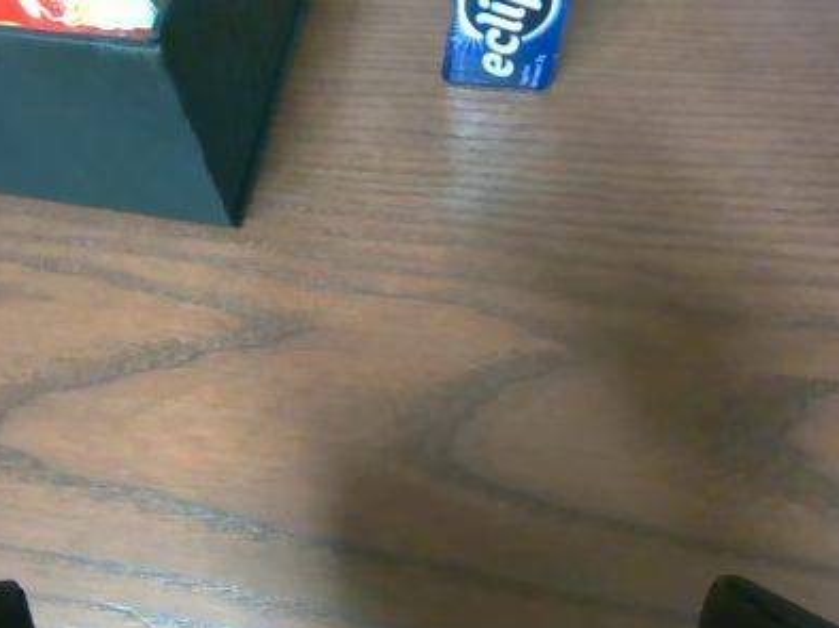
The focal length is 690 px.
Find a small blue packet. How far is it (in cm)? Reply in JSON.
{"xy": [505, 35], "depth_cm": 22.4}
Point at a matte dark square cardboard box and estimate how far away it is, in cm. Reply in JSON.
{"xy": [71, 118], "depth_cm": 19.1}
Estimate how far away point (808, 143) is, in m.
0.228
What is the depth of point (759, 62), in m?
0.240
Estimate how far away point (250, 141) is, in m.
0.231
